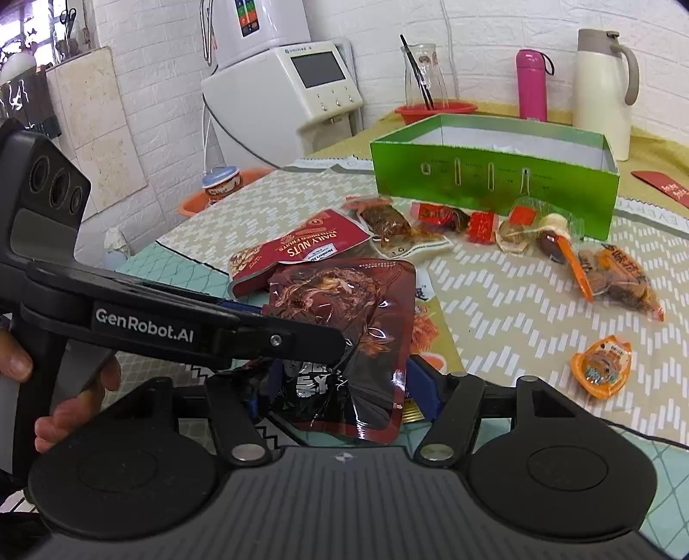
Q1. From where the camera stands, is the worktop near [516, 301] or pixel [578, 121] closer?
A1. The worktop near [516, 301]

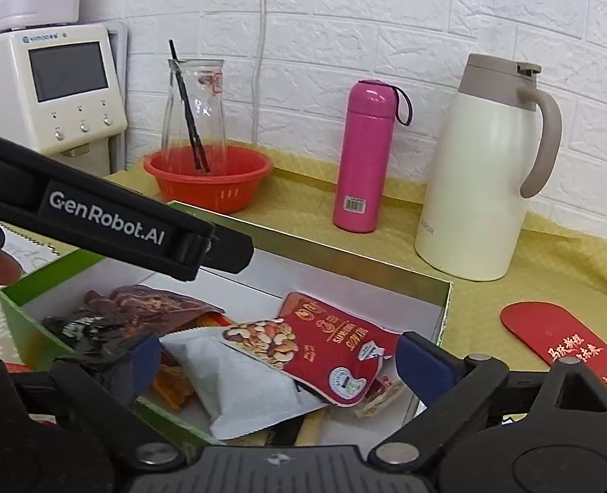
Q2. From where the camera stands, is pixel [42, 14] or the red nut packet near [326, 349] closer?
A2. The red nut packet near [326, 349]

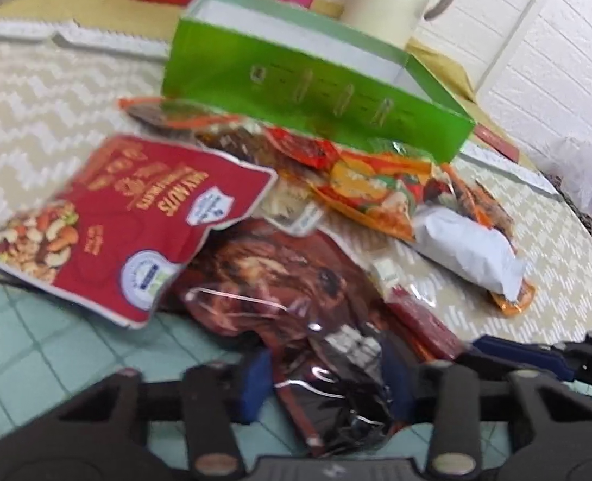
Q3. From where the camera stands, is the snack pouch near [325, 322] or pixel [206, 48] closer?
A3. The snack pouch near [325, 322]

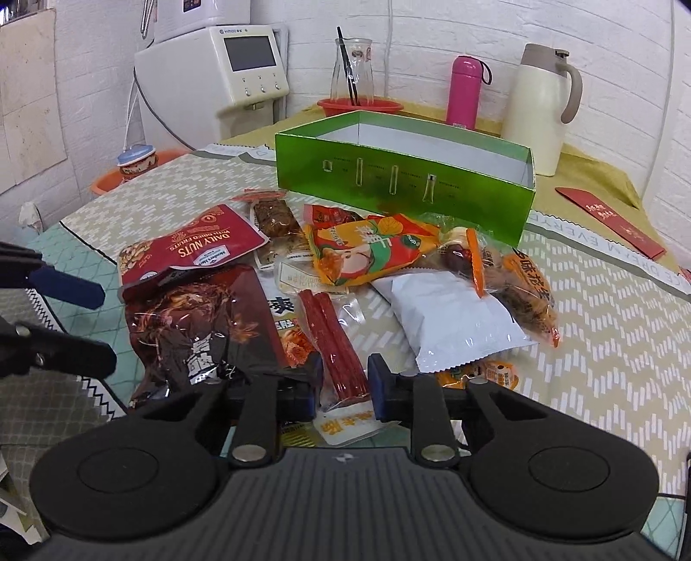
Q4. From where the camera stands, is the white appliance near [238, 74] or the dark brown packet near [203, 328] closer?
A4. The dark brown packet

